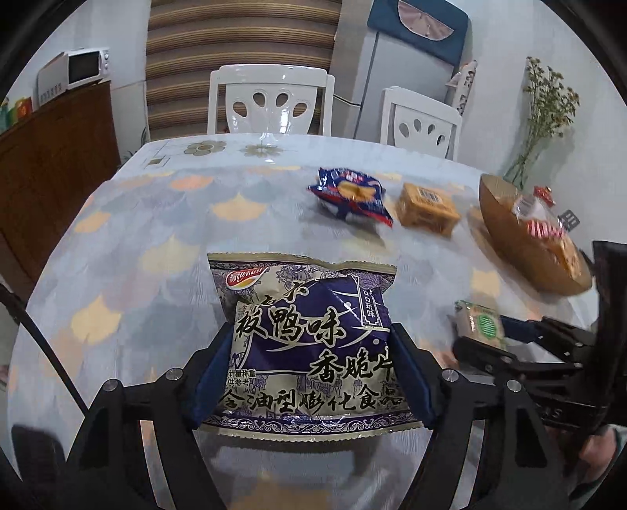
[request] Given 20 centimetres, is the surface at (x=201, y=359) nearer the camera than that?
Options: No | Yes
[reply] Yes
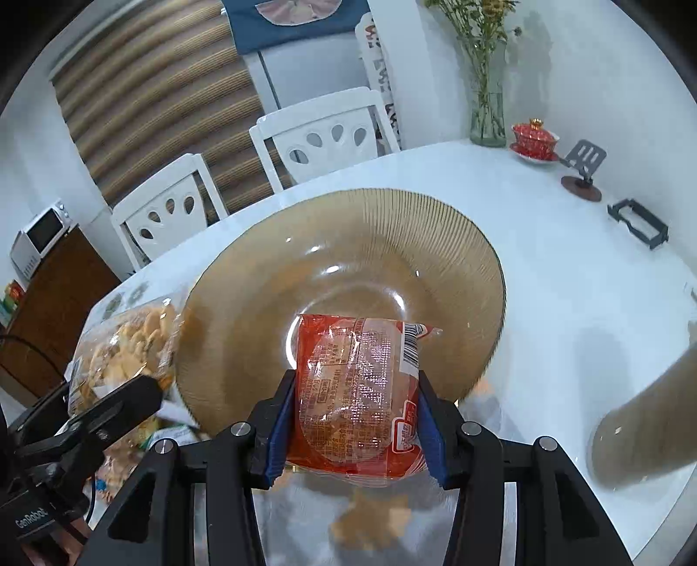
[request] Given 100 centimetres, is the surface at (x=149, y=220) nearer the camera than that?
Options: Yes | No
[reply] Yes
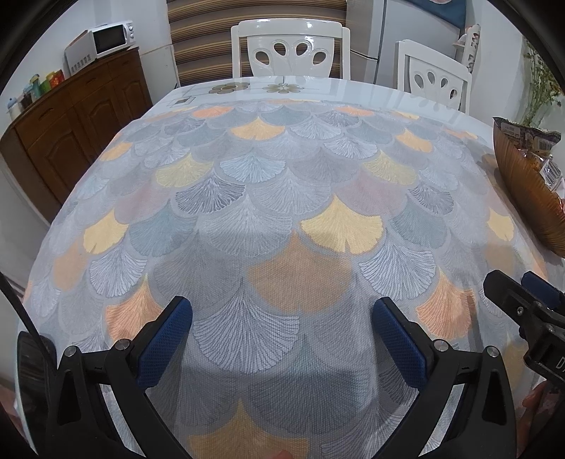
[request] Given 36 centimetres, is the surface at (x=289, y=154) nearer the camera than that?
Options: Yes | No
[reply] Yes
